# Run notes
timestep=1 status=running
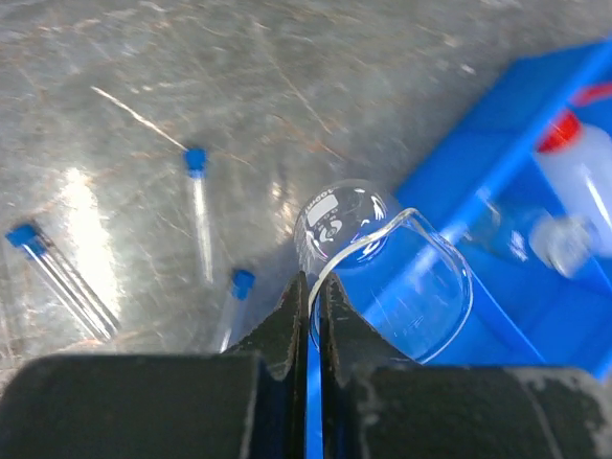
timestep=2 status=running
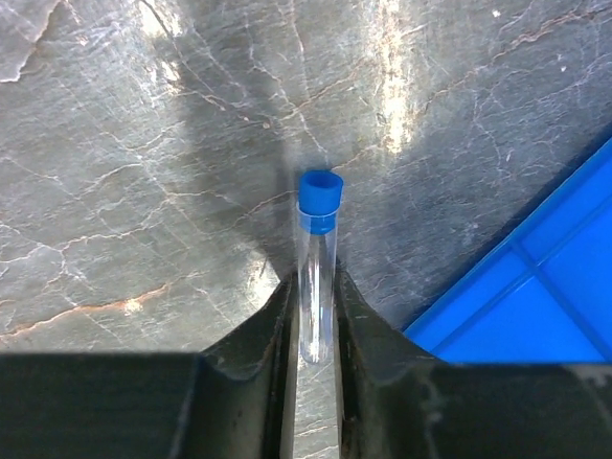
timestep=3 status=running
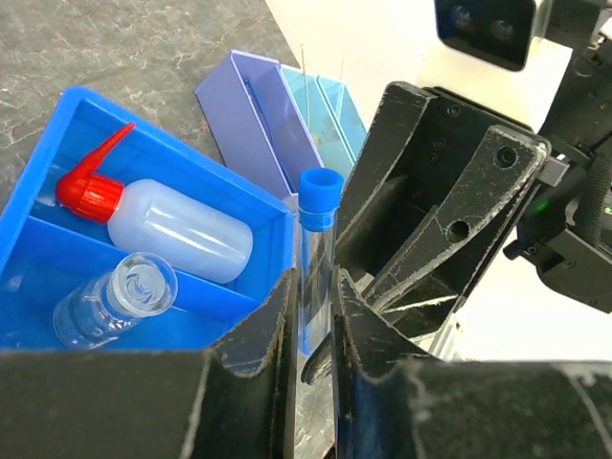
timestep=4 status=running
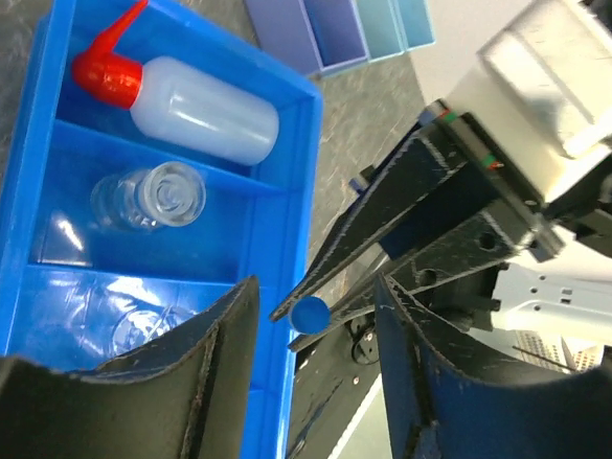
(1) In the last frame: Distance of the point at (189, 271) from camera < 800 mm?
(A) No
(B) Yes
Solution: B
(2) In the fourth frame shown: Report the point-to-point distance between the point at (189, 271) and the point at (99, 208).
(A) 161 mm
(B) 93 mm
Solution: B
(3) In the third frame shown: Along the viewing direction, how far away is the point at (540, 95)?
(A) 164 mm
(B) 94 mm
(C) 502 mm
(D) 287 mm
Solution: A
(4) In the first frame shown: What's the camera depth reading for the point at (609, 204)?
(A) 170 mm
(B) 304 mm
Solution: B
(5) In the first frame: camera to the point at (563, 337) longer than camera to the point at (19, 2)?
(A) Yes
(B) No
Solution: A
